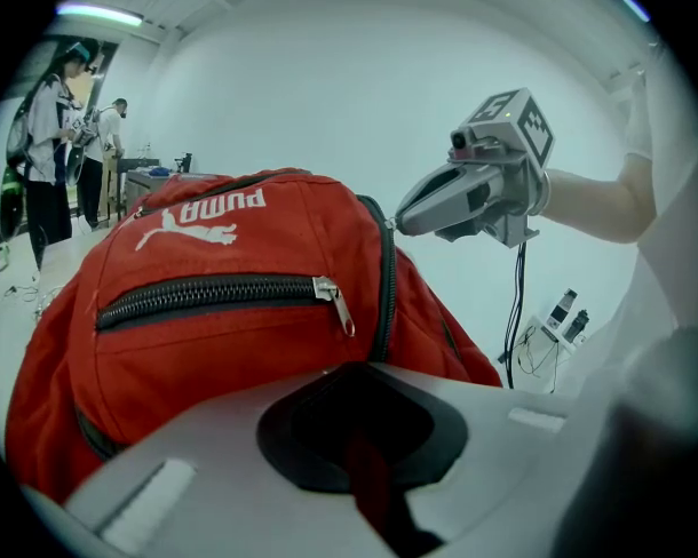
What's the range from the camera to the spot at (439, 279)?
0.908 m.
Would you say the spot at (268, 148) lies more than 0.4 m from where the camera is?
Yep.
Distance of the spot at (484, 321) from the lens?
0.932 m.
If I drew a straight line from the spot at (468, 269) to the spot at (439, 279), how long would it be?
0.174 m.
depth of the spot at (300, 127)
0.770 m.
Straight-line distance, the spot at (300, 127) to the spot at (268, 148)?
0.236 m.
